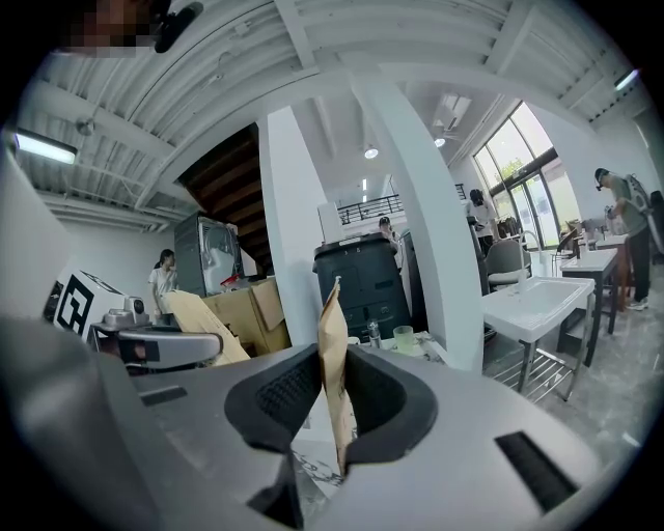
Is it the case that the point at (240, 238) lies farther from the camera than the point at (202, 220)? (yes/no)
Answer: Yes.
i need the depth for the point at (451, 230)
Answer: 0.57 m.
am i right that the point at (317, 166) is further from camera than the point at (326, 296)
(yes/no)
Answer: Yes.
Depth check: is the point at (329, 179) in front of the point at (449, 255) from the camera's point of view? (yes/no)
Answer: No.
